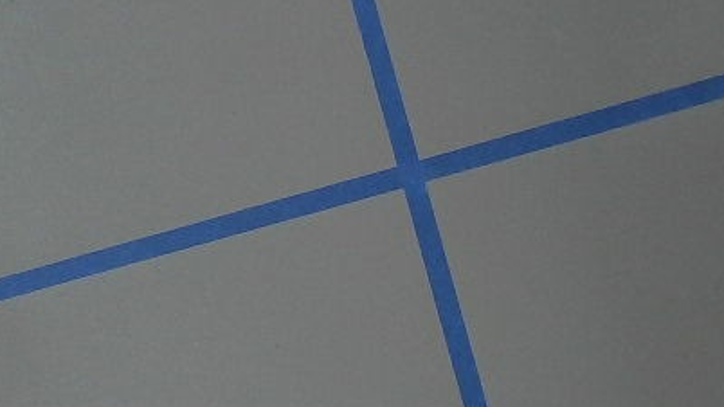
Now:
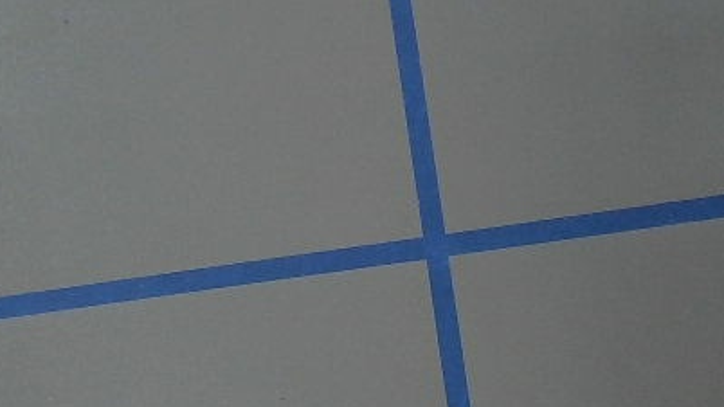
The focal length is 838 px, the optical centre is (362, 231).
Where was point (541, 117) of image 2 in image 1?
[500, 30]
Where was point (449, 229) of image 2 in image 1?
[422, 155]
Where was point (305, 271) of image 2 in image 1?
[284, 216]
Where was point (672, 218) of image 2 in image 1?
[645, 114]
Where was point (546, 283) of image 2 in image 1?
[526, 196]
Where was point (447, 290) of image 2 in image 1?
[428, 216]
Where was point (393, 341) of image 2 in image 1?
[381, 274]
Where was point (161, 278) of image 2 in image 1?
[141, 242]
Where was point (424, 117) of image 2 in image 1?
[382, 46]
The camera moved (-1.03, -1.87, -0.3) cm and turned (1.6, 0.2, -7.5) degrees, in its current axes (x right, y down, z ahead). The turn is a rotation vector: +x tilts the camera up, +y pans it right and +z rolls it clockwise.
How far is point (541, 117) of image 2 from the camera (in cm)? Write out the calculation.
In image 1: (500, 30)
Lens distortion: small
Corrected for the turn = (500, 30) rotated by (-1.6, -0.2, 7.5) degrees = (520, 74)
Shift in y = 74 - 117 = -43 px
Pixels from centre = 74 - 231 = -157 px
Depth = (focal length * move down - pixels from centre * move ahead) / shift = (838 * (-1.87) - (-157) * (-0.3)) / (-43) = (-1567.06 - 47.1) / (-43) = -1614.16 / (-43) = 37.5 cm
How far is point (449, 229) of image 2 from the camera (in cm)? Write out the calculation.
In image 1: (422, 155)
Lens distortion: small
Corrected for the turn = (422, 155) rotated by (-1.6, -0.2, 7.5) degrees = (427, 187)
Shift in y = 187 - 229 = -42 px
Pixels from centre = 187 - 231 = -44 px
Depth = (focal length * move down - pixels from centre * move ahead) / shift = (838 * (-1.87) - (-44) * (-0.3)) / (-42) = (-1567.06 - 13.2) / (-42) = -1580.26 / (-42) = 37.6 cm
